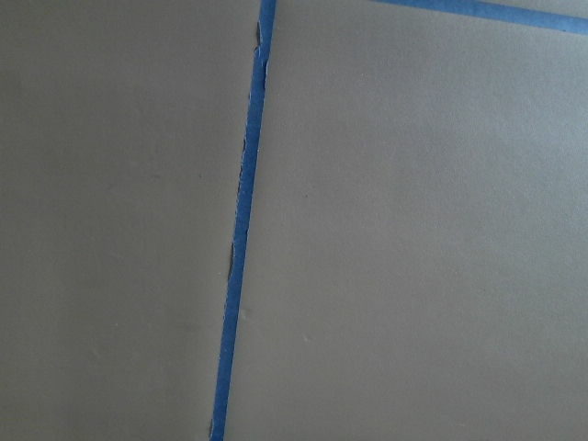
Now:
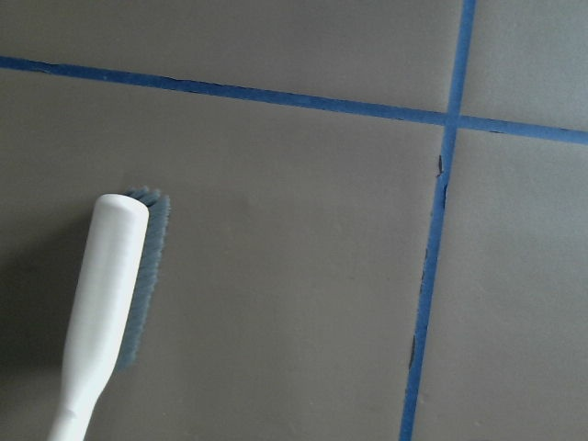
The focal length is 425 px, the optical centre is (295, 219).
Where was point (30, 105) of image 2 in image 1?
out of view
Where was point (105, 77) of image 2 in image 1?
out of view
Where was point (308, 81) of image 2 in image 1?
out of view
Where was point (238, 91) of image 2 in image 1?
out of view
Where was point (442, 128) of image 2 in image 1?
out of view
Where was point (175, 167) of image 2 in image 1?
out of view
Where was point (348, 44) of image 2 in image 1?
out of view
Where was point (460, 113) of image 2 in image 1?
out of view
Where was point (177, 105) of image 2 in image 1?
out of view
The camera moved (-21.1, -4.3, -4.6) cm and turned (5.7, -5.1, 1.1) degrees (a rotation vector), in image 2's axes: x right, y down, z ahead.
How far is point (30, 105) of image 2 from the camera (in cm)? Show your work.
Match in image 1: out of view, so can't triangulate
Depth by eye ≈ 35.9 cm
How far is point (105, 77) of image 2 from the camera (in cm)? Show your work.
Match in image 1: out of view, so can't triangulate
Depth by eye ≈ 34.9 cm
